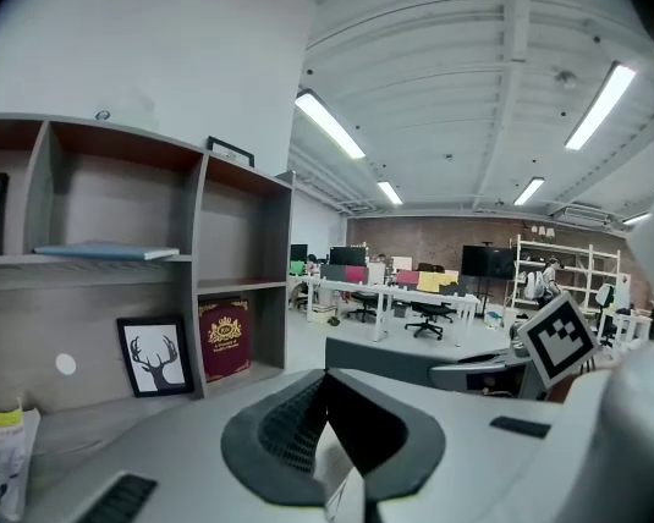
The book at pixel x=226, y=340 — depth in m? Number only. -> 0.44
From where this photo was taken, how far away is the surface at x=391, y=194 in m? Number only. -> 3.56
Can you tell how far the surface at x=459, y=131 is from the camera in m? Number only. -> 1.89
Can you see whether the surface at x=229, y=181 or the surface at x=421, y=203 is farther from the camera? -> surface at x=421, y=203
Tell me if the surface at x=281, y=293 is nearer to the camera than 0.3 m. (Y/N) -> N
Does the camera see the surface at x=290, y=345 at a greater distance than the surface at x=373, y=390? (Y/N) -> Y
